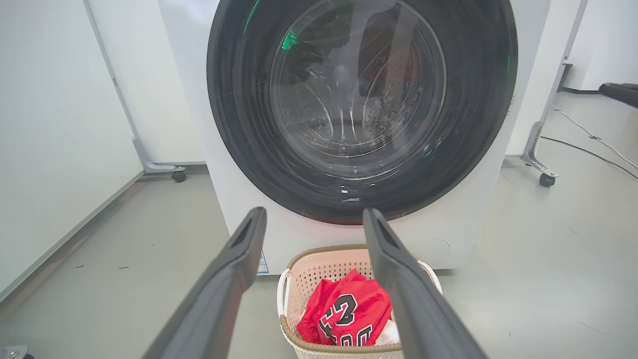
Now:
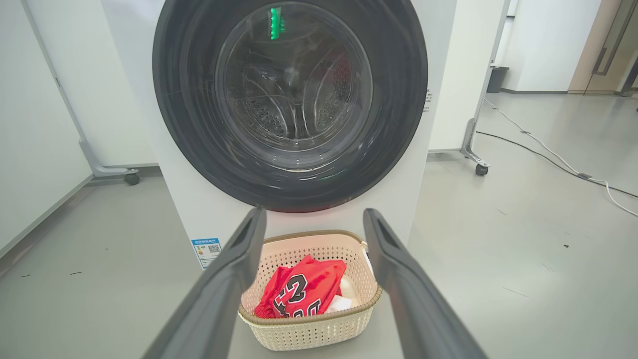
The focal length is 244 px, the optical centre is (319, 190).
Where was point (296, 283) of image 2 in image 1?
[345, 304]
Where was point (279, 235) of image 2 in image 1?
[325, 246]
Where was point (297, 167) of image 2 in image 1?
[350, 175]
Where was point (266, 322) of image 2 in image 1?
[313, 346]
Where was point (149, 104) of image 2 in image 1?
[200, 105]
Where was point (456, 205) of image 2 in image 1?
[518, 219]
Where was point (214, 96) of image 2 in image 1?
[265, 97]
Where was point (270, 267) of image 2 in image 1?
[313, 279]
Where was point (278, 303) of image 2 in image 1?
[324, 324]
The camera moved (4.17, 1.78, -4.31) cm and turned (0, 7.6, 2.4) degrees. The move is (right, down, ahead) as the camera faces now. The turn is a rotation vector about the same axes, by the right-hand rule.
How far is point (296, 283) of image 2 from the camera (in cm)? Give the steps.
Same point in image 1: (345, 304)
Lens distortion: small
Corrected for the turn = (345, 304) rotated by (0, -7.6, -2.4) degrees = (317, 303)
Parallax in x = 317 − 296 = 21 px
Pixels from centre = 317 − 319 = -2 px
Depth = (focal length × move right − pixels from centre × move ahead) / parallax = (244 × 4.17 − (-2) × (-4.31)) / 21 = (1017.48 − 8.62) / 21 = 1008.86 / 21 = 48.0 cm
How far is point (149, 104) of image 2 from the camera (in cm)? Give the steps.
Same point in image 1: (200, 105)
Lens distortion: small
Corrected for the turn = (200, 105) rotated by (0, -7.6, -2.4) degrees = (153, 104)
Parallax in x = 153 − 149 = 4 px, too small to triangulate
Depth by eye ≈ 47.0 cm
